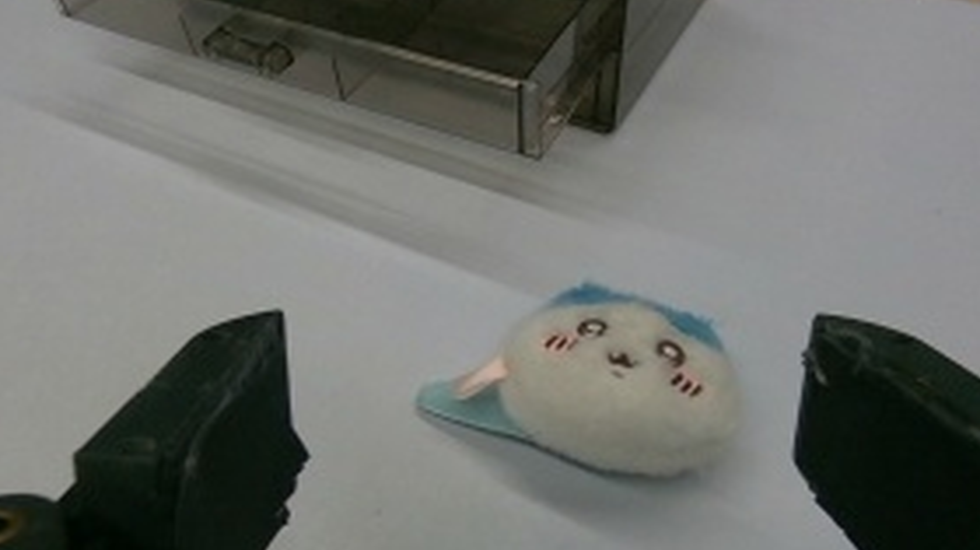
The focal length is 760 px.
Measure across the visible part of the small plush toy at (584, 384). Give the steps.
Physical size ≈ 4.9 cm
Edge pixels: (561, 454), (616, 291)
Size in the image = √((616 − 561)² + (454 − 291)²) = 172 px
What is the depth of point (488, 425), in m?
0.215
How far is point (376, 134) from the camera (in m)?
0.317
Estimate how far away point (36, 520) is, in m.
0.064
